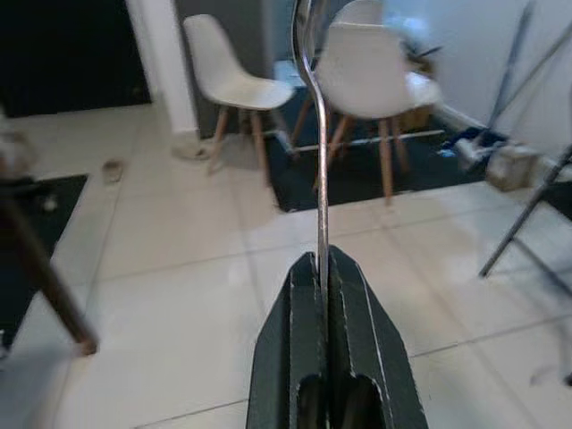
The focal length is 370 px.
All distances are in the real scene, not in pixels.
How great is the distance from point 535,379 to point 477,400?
0.166 meters

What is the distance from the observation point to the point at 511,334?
98.8 centimetres

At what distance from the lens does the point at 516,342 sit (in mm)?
968

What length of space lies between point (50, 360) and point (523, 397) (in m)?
1.214

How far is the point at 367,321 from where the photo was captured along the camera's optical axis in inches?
2.97

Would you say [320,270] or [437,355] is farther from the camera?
[437,355]

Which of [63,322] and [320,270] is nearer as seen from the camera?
[320,270]

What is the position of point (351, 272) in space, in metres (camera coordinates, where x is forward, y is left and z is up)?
(0.086, -0.015, -0.014)

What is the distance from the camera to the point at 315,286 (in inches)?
3.10

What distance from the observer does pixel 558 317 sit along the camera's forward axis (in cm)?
103.1

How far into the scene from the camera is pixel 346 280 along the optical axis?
84mm

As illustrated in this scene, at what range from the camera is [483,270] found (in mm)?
1178

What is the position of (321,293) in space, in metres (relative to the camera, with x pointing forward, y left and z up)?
(0.078, -0.007, -0.017)

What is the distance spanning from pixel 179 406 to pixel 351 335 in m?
0.959

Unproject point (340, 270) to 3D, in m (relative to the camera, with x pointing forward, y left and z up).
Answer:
(0.086, -0.012, -0.014)

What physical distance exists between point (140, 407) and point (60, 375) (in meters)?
0.260

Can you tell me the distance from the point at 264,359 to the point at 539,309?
1.247 metres

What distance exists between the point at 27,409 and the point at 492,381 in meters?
1.140

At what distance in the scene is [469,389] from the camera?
879 millimetres

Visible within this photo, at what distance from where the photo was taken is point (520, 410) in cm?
84.2
